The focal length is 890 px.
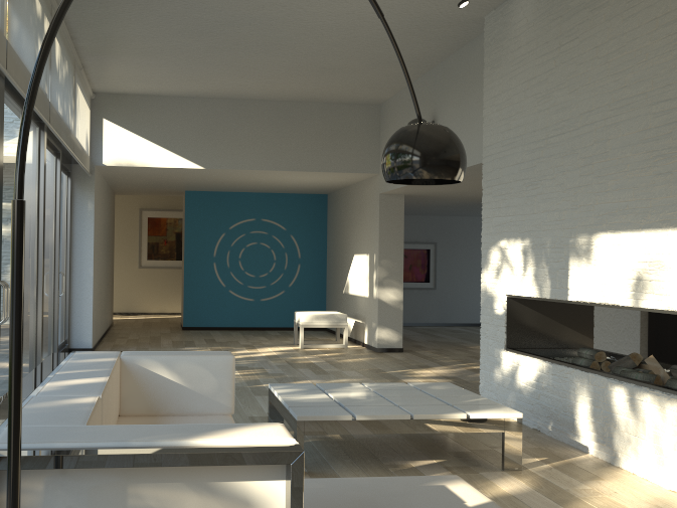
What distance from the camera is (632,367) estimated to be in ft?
17.7

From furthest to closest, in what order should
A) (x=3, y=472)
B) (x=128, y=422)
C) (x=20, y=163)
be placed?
(x=128, y=422)
(x=3, y=472)
(x=20, y=163)

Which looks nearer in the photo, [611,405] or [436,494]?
[436,494]

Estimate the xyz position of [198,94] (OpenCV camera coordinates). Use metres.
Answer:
(-1.64, -1.87, 10.39)

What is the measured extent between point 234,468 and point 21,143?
978mm

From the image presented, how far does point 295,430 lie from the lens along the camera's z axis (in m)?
4.63

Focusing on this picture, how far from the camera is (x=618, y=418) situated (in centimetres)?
496

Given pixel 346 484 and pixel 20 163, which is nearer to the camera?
pixel 20 163

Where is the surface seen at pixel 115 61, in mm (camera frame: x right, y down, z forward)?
(-2206, -1898, 8715)

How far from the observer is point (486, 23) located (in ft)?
23.1

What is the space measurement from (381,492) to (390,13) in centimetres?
494

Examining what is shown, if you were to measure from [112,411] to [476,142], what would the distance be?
197 inches

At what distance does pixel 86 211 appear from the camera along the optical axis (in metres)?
10.3

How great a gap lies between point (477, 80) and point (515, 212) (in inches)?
68.7

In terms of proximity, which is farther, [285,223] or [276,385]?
[285,223]

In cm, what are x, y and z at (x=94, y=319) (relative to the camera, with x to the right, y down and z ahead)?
(-293, 78, 1057)

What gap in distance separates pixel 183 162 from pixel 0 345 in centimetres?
575

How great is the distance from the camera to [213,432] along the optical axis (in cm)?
230

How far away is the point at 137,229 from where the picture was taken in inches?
690

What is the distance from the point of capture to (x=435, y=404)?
5.05 meters

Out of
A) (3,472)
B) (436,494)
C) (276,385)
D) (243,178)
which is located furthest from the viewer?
(243,178)

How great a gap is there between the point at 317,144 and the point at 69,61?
3671mm

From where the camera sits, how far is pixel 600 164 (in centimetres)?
522
